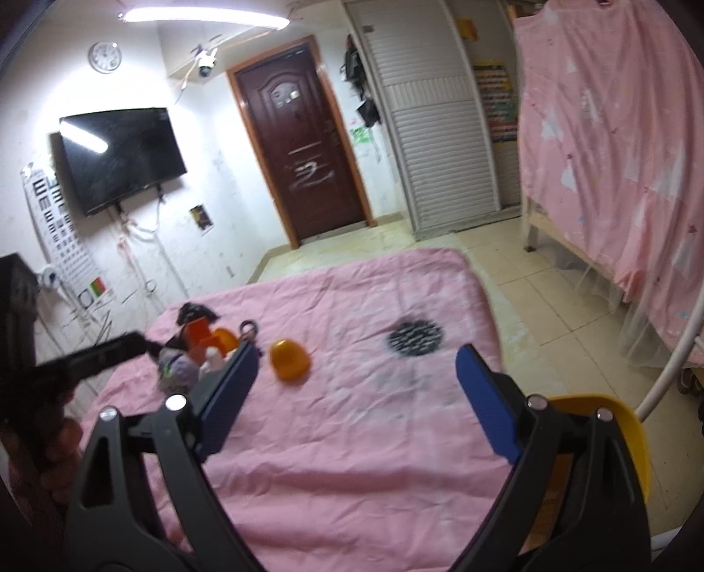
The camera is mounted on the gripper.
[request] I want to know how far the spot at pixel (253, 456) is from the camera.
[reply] The depth is 0.17 m.
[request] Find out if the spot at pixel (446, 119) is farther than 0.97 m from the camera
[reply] yes
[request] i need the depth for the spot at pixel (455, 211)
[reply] The depth is 2.02 m.
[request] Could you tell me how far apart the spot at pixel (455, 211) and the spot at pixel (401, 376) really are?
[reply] Around 2.05 m.
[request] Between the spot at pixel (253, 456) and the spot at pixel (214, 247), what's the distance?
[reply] My estimate is 2.02 m.
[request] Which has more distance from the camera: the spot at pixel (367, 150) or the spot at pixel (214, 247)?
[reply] That would be the spot at pixel (367, 150).
